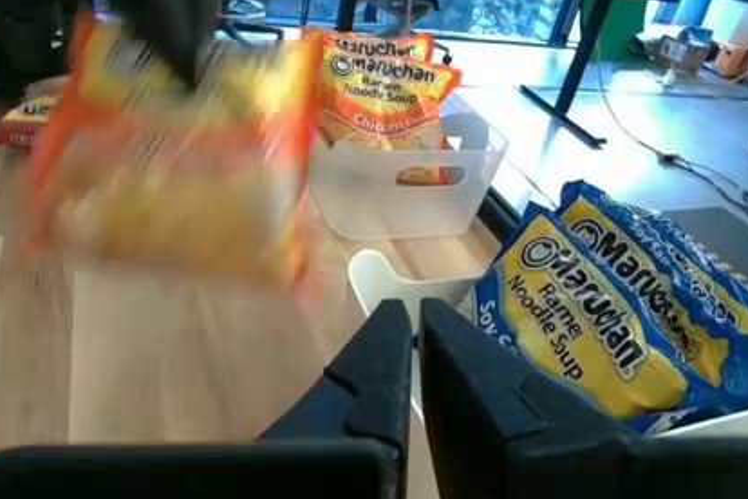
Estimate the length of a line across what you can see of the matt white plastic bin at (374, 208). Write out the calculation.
True span ≈ 14.3 cm
Edge pixels: (318, 204), (499, 162)
Apparent span = sqrt((499 - 318)^2 + (204 - 162)^2) = 186 px
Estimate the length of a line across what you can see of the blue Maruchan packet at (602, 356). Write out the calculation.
True span ≈ 11.4 cm
Edge pixels: (500, 256), (672, 424)
Apparent span = sqrt((672 - 500)^2 + (424 - 256)^2) = 240 px
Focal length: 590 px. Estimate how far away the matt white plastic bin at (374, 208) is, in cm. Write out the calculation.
Distance from the camera = focal length * true span / apparent span = 590 * 14.3 / 186 = 45.4 cm
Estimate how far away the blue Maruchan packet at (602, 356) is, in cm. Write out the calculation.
Distance from the camera = focal length * true span / apparent span = 590 * 11.4 / 240 = 28.0 cm
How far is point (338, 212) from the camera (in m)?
0.447
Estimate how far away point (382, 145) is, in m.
0.486
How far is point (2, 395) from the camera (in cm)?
28.5
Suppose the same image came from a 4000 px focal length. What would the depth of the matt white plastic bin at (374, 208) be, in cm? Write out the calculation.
Distance from the camera = focal length * true span / apparent span = 4000 * 14.3 / 186 = 307.5 cm
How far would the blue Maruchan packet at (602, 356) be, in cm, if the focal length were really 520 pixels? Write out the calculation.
Distance from the camera = focal length * true span / apparent span = 520 * 11.4 / 240 = 24.7 cm
